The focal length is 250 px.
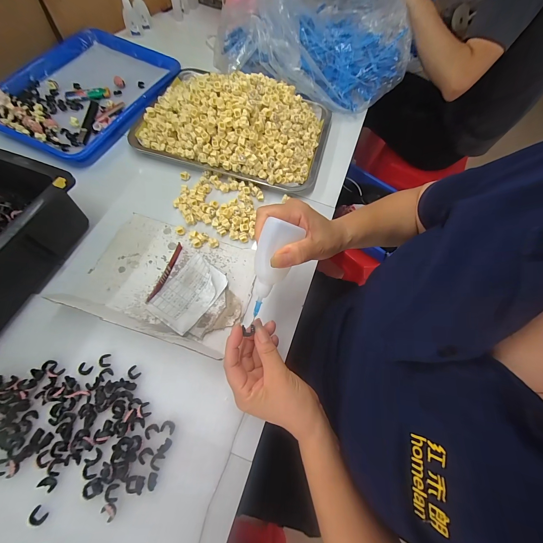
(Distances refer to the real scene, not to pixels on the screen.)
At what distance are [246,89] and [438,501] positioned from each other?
0.550 m

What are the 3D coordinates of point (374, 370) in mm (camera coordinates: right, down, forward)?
(100, 97, 242)

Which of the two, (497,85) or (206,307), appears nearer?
(206,307)

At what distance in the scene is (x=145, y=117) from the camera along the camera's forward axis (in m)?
0.469

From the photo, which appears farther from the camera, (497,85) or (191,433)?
(497,85)

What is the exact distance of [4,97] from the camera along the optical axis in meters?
0.466

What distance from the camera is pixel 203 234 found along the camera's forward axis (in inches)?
15.60

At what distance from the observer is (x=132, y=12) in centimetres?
59.4

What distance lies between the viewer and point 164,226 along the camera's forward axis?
16.04 inches

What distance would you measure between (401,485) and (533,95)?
101.1 centimetres

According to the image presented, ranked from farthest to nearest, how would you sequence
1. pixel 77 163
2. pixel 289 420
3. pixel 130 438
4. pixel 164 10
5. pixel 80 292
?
pixel 164 10 > pixel 77 163 > pixel 80 292 > pixel 130 438 > pixel 289 420

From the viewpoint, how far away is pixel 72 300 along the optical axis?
0.325 meters

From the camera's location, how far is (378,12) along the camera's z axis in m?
0.532

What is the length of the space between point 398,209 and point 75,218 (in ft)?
1.572

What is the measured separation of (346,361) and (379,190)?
674mm

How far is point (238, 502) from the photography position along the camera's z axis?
0.277m

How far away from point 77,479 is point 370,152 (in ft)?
4.884

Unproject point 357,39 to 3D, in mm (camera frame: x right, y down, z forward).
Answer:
(191, -515, 551)

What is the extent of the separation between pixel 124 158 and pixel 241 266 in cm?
30.1

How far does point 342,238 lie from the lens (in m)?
0.295

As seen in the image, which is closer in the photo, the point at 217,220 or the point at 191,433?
the point at 191,433

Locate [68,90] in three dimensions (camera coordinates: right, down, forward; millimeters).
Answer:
(-408, -364, 500)

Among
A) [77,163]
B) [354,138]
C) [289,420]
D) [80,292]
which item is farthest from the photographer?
[354,138]
